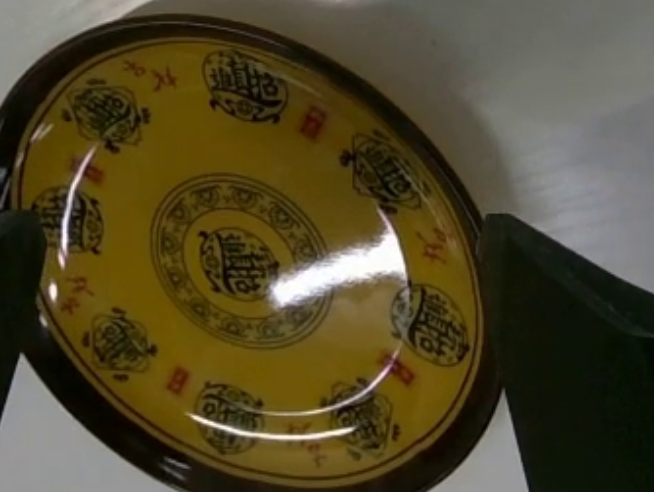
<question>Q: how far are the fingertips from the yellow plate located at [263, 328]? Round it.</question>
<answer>~8 cm.</answer>
